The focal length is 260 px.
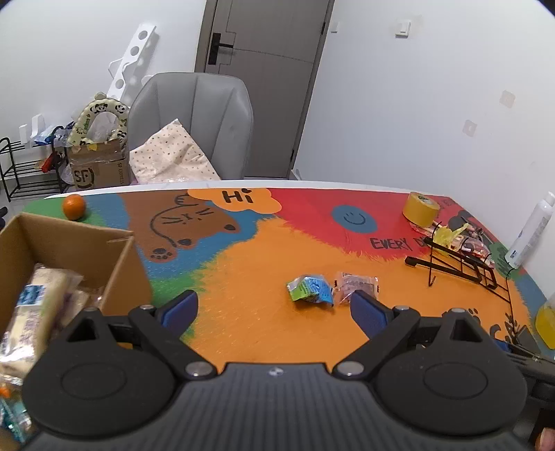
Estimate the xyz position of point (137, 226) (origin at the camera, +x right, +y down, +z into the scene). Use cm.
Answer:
(-20.7, -0.8, 34.9)

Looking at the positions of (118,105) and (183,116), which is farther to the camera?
(118,105)

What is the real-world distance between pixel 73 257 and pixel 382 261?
0.424 metres

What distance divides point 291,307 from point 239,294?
0.063 m

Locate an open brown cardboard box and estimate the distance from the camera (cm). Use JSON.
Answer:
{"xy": [69, 250], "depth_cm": 19.4}

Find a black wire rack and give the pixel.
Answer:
(461, 267)

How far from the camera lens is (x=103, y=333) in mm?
69

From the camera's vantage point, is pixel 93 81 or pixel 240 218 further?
pixel 93 81

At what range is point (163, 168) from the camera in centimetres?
83.9

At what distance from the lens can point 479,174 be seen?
2.218 feet

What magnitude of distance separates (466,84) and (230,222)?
0.980 m

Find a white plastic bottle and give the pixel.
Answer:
(531, 232)

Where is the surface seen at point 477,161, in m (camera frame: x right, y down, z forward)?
(0.711, -0.248, 0.675)

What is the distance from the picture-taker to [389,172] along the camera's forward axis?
1131 mm

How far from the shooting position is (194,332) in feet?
0.795

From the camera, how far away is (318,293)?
28.3 cm

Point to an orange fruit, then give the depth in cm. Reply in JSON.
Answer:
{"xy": [74, 206], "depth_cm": 31.3}

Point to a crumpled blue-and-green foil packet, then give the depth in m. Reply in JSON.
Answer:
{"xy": [309, 289], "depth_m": 0.285}

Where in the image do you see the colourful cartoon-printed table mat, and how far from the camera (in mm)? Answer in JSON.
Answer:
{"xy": [264, 264], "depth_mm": 343}

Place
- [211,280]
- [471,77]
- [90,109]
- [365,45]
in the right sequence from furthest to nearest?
[365,45]
[90,109]
[471,77]
[211,280]

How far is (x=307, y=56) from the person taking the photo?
1.593 meters

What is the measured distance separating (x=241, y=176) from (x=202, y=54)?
1142 mm

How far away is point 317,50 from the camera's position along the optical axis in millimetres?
1574
